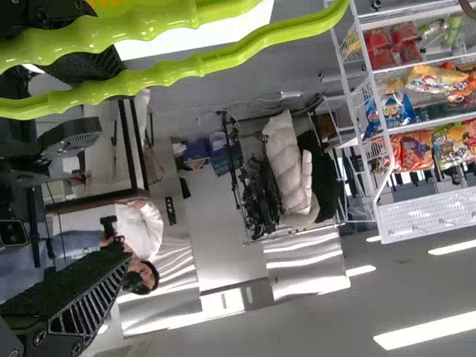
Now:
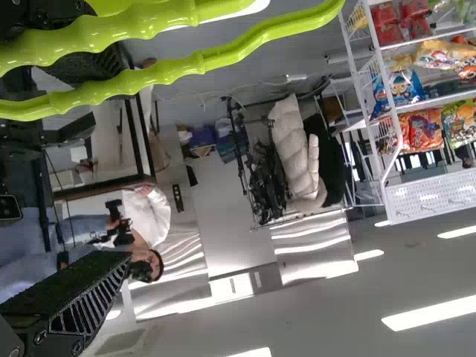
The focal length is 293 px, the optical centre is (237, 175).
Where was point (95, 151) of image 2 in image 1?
[88, 164]
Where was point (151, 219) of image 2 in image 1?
[143, 233]
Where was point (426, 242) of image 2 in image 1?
[417, 259]
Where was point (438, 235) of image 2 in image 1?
[428, 251]
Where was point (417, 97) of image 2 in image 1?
[408, 118]
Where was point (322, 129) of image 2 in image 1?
[315, 145]
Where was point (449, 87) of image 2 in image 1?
[439, 110]
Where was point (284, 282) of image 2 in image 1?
[276, 298]
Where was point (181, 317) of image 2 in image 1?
[171, 333]
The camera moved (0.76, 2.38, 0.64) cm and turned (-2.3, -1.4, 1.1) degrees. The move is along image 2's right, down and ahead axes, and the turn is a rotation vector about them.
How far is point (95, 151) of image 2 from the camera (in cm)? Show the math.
In image 1: (88, 164)
Lens distortion: small
Corrected for the turn = (88, 164) rotated by (2.3, 1.4, -1.1) degrees = (96, 155)
Parallax in y = 155 - 151 = 4 px, too small to triangulate
Depth by eye ≈ 211.0 cm
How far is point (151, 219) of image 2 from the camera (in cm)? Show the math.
In image 1: (143, 233)
Lens distortion: small
Corrected for the turn = (143, 233) rotated by (2.3, 1.4, -1.1) degrees = (152, 222)
Parallax in y = 222 - 219 = 3 px, too small to triangulate
Depth by eye ≈ 213.5 cm
